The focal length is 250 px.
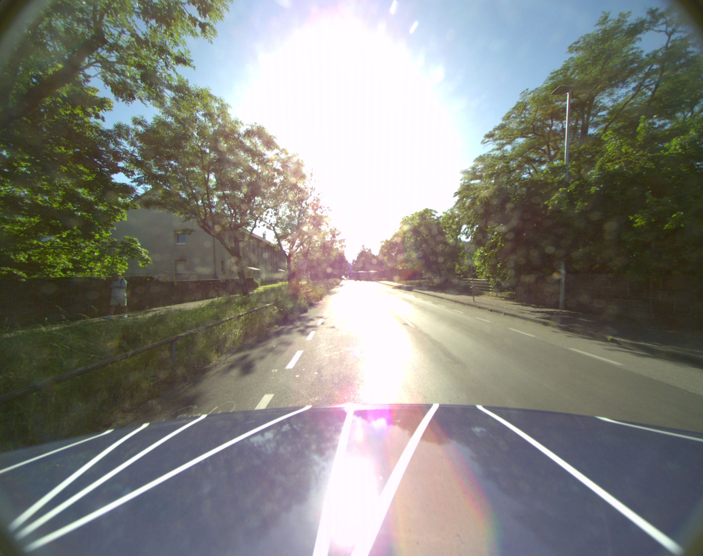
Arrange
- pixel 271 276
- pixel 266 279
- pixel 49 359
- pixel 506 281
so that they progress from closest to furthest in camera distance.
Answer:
1. pixel 49 359
2. pixel 506 281
3. pixel 266 279
4. pixel 271 276

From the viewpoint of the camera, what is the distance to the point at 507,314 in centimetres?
1019

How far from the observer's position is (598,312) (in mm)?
8601

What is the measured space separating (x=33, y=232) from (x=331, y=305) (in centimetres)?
1098

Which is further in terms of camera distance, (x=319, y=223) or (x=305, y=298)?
(x=319, y=223)

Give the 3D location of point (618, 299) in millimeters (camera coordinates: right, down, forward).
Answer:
(8569, 585, 7960)

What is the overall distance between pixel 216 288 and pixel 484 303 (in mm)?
17389

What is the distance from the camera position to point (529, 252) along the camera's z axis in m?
10.9

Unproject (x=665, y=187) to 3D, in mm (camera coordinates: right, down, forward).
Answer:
(8592, -2557, 6781)

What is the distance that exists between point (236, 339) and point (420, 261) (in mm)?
24920

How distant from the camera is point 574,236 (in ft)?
26.6

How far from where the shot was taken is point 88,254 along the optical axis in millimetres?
9558

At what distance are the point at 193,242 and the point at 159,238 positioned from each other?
3042 millimetres

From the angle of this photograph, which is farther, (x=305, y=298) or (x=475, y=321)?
(x=305, y=298)

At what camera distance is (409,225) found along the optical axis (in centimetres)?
3223

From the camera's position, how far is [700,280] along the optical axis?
19.5 ft

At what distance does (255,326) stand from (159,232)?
73.3 feet

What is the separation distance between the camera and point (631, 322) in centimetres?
758

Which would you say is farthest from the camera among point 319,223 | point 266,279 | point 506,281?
point 266,279

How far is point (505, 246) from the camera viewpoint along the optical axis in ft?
34.2

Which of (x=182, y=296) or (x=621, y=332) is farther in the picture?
(x=182, y=296)

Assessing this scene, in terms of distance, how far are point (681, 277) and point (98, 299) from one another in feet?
61.2

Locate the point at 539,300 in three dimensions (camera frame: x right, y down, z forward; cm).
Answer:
(858, 90, 1138)
